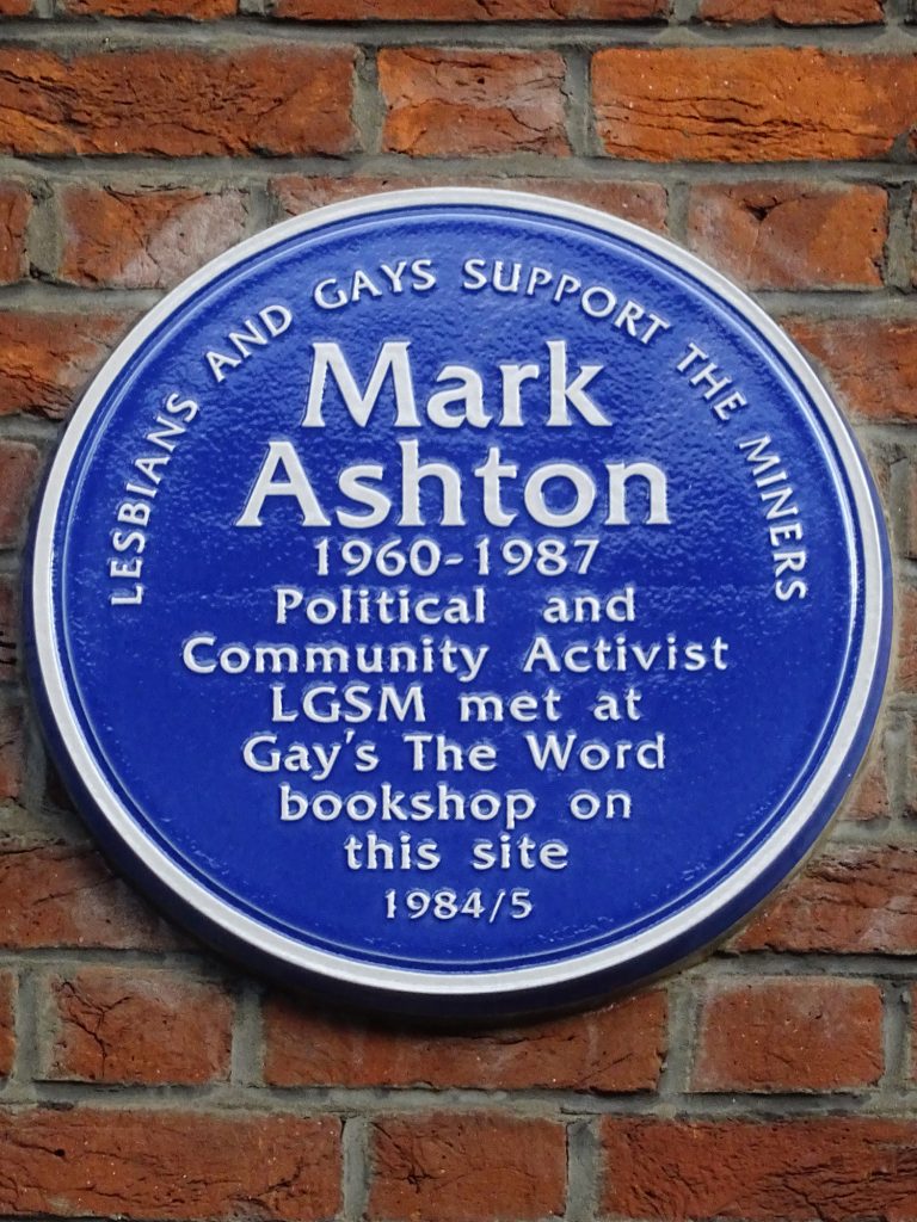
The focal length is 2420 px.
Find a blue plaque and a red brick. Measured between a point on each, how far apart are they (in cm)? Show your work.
Blue plaque: at (459, 605), depth ≈ 132.5 cm
Red brick: at (469, 1059), depth ≈ 132.0 cm
Offset across the image ≈ 24.8 cm
Depth offset = 132.5 - 132.0 = 0.5 cm
Distance = sqrt(offset across the image^2 + depth offset^2) = sqrt(24.8^2 + 0.5^2) = 24.8 cm
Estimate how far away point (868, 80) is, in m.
1.38
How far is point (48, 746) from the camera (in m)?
1.34
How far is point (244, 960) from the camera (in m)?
1.31
